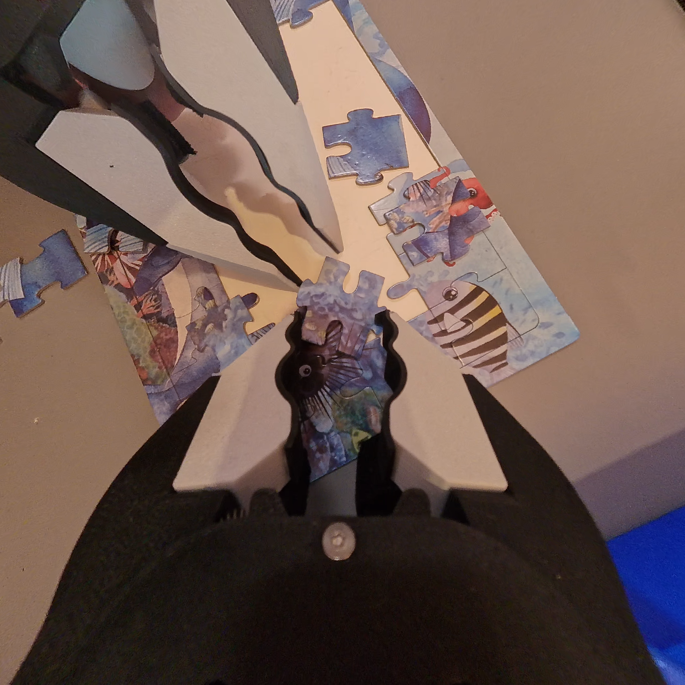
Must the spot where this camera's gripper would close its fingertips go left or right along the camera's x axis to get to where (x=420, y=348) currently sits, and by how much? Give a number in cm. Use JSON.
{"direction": "right", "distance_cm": 2.8}

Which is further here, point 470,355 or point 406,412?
point 470,355

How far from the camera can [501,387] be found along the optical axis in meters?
0.147

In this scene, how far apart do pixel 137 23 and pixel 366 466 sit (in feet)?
0.616

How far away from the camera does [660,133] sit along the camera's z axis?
15.9 centimetres

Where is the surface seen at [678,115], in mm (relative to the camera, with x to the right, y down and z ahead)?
(186, -126, 159)

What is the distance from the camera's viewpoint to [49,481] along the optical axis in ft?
0.504

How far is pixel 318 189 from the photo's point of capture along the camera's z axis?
0.121 m

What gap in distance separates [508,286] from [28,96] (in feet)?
0.633

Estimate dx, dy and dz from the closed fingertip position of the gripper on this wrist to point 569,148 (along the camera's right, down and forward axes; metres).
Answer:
(0.126, -0.094, 0.008)

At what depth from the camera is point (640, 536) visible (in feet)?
0.415

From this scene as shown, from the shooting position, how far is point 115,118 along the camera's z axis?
0.285 feet

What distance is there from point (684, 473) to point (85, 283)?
12.93 inches

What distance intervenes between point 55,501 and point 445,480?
0.666 feet

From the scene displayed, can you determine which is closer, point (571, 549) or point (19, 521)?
point (571, 549)

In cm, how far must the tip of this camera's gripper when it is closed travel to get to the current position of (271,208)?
7.7

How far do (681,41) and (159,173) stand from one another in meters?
0.289

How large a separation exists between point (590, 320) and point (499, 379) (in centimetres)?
5.7

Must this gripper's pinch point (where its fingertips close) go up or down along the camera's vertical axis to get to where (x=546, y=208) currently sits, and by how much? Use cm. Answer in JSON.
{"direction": "up", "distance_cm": 5.8}

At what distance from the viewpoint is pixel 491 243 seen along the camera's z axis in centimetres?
15.6

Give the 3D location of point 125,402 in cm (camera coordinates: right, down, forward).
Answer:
(-11.8, 3.3, 15.7)

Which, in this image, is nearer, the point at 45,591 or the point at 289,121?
the point at 289,121

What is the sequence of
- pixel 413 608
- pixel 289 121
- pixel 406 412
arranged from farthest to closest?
1. pixel 289 121
2. pixel 406 412
3. pixel 413 608

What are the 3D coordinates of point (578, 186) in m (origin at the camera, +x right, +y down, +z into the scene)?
(0.129, -0.085, 0.158)

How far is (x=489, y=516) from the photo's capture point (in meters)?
0.057

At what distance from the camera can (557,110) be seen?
6.46 inches

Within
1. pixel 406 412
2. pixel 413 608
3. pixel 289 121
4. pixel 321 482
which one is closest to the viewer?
pixel 413 608
